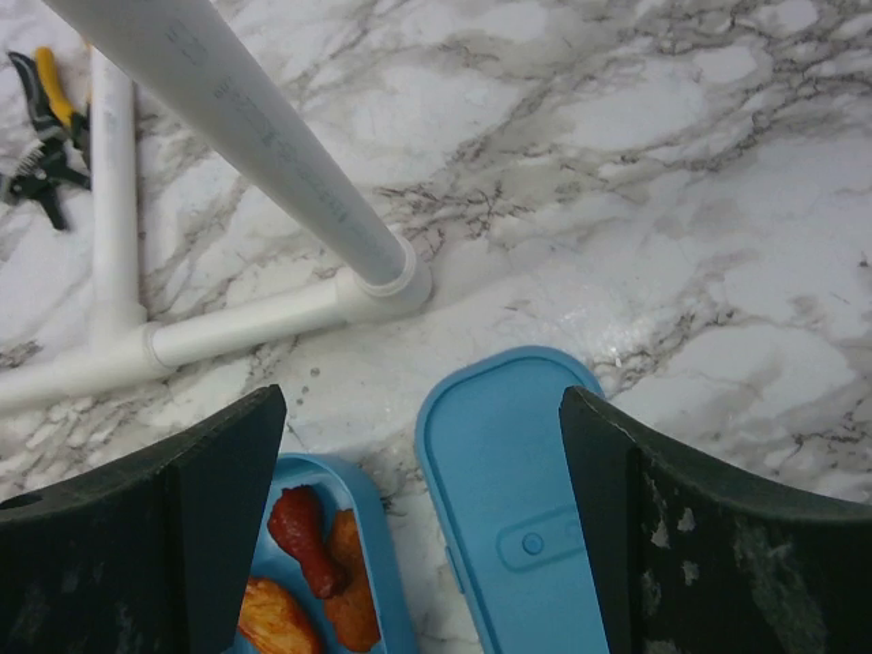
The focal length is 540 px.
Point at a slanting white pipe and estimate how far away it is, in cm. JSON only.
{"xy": [177, 47], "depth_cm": 11.1}
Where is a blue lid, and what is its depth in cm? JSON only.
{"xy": [488, 443], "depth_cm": 27.6}
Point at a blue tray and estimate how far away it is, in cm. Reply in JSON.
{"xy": [349, 487], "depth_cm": 25.1}
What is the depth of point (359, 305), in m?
0.282
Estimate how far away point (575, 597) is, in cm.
25.1
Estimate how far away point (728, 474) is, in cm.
8.3
